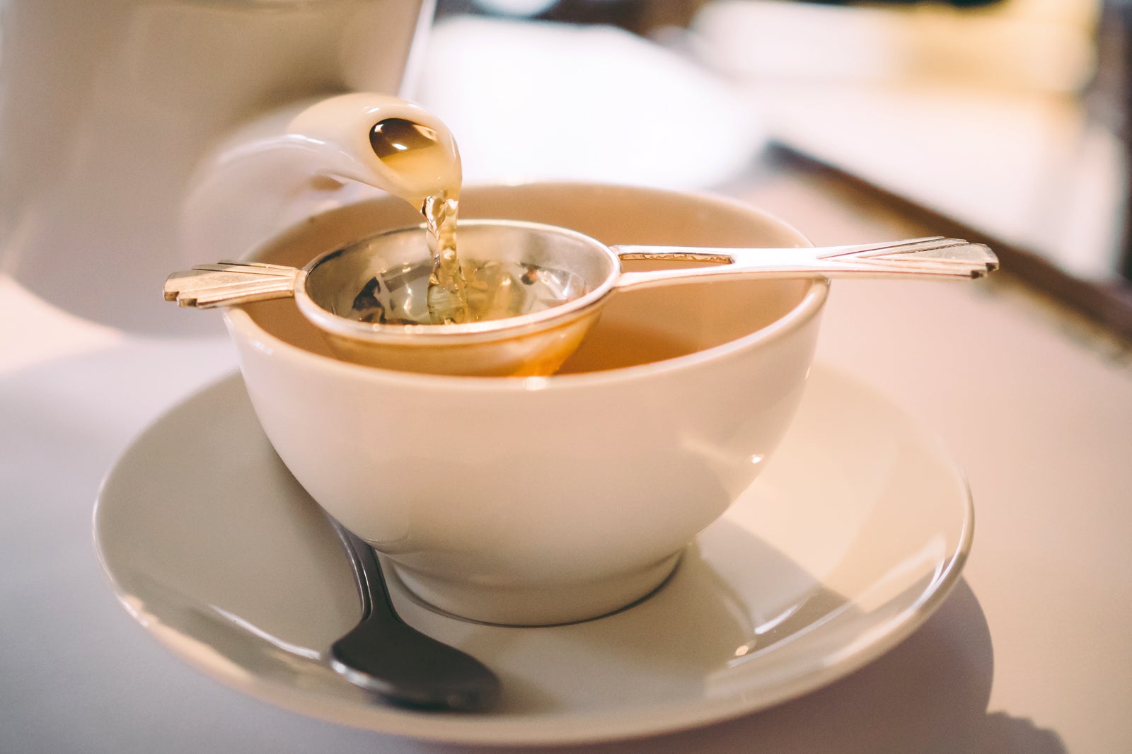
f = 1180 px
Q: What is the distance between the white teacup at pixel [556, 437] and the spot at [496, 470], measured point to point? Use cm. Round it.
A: 1 cm
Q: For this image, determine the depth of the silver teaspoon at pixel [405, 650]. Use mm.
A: 189 mm
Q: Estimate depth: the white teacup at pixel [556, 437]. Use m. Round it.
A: 0.18 m
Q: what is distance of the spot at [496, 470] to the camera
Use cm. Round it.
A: 18 cm
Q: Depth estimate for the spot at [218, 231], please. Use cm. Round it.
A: 28 cm
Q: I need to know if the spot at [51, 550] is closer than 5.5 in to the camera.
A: no
